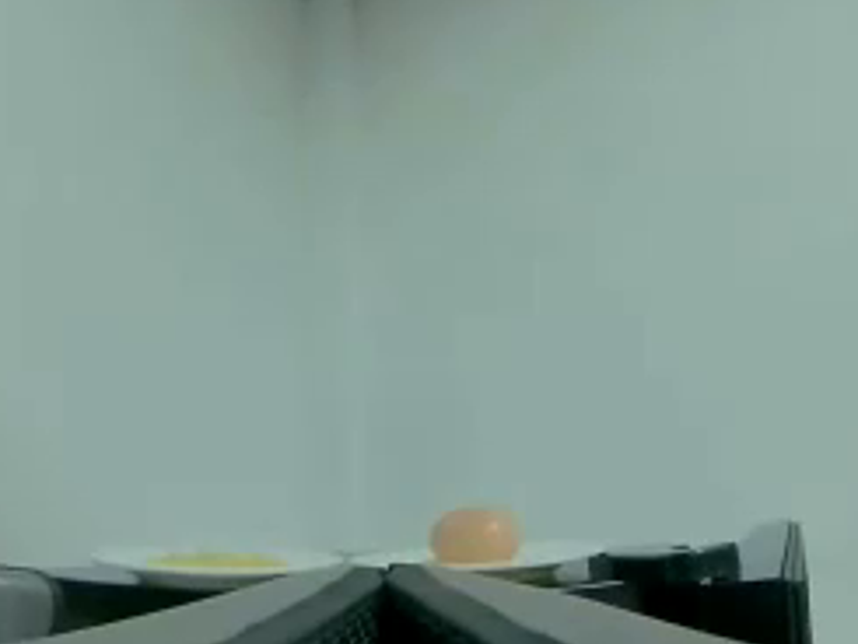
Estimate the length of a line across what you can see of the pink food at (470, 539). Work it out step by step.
True span ≈ 5.7 cm
Opposite edges: (429, 539), (520, 539)
Apparent span = 520 − 429 = 91 px
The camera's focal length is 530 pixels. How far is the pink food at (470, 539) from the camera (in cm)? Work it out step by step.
Distance = focal length × true span / apparent span = 530 × 5.7 / 91 = 33.2 cm
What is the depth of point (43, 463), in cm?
62.9
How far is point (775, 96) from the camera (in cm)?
84.4
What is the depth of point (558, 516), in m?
0.862
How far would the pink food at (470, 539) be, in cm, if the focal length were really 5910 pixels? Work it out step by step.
Distance = focal length × true span / apparent span = 5910 × 5.7 / 91 = 370.2 cm
